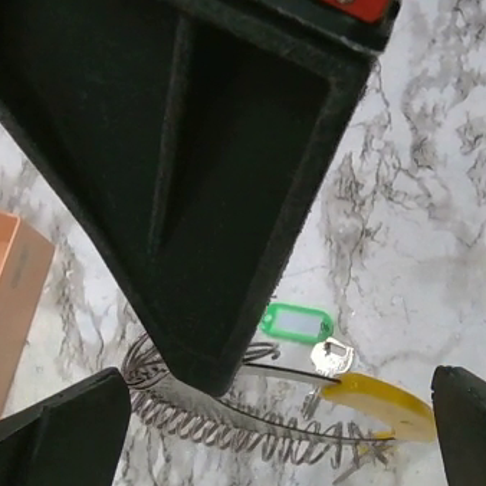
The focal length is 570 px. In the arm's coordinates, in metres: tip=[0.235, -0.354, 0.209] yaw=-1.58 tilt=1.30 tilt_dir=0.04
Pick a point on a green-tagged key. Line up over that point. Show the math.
Green-tagged key: pixel (288, 322)
Where the gripper would land: (279, 379)
Gap right in the image ≈ -0.036 m
Gap up in the image ≈ 0.096 m
Image right, in the arm's axes = (cos(yaw), sin(yaw)) = (cos(-1.58), sin(-1.58)) = (-0.009, -1.000)
Image up, in the arm's axes = (-sin(yaw), cos(yaw)) = (1.000, -0.009)
Move = gap right × image right + gap up × image up = -0.036 × (-0.009, -1.000) + 0.096 × (1.000, -0.009) = (0.096, 0.035) m
New position = tip + move = (0.235, -0.354) + (0.096, 0.035) = (0.331, -0.319) m
Distance to move = √(0.096² + 0.035²) = 0.102 m
Lined up already (within 0.02 m)? 0.102 ≥ 0.02, so no
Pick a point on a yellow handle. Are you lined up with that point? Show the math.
Yellow handle: pixel (380, 396)
Where the gripper would land: (279, 379)
Gap right in the image ≈ 0.024 m
Gap up in the image ≈ 0.005 m (as if seen from straight overhead; perspective puts the point's pixel below the landing spot)
Image right, in the arm's axes = (cos(yaw), sin(yaw)) = (cos(-1.58), sin(-1.58)) = (-0.009, -1.000)
Image up, in the arm's axes = (-sin(yaw), cos(yaw)) = (1.000, -0.009)
Move = gap right × image right + gap up × image up = 0.024 × (-0.009, -1.000) + 0.005 × (1.000, -0.009) = (0.005, -0.024) m
New position = tip + move = (0.235, -0.354) + (0.005, -0.024) = (0.240, -0.378) m
Distance to move = √(0.005² + (-0.024)²) = 0.025 m
Lined up (within 0.02 m)? 0.025 ≥ 0.02, so no
